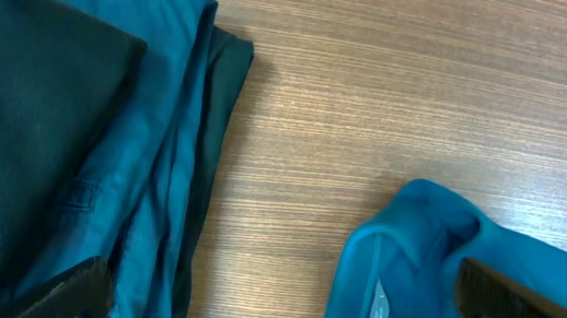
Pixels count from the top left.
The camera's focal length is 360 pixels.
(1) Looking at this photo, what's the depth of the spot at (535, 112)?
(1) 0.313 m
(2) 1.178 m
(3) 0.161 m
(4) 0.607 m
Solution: 1
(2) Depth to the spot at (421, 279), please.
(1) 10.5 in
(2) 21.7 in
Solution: 1
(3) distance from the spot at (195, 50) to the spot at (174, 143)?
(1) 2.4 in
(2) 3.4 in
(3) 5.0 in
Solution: 1
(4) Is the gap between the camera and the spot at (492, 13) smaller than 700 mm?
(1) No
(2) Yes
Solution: 2
